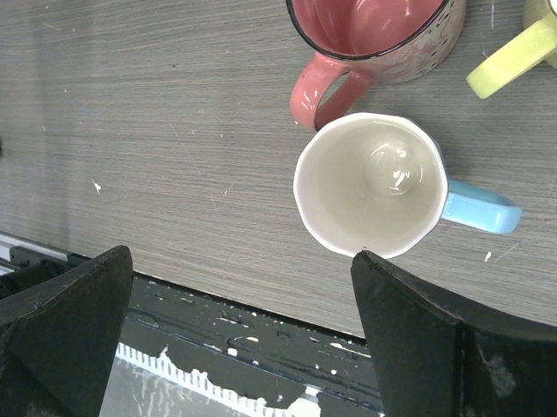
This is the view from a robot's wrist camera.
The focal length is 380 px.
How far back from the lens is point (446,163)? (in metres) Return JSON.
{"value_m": 0.294}
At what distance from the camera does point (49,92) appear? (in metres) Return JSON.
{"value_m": 0.466}
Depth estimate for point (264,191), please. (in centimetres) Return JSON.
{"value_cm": 36.3}
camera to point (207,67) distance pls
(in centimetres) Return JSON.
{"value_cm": 36.4}
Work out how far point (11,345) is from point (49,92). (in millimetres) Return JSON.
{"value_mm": 500}
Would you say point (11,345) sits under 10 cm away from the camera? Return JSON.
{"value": true}
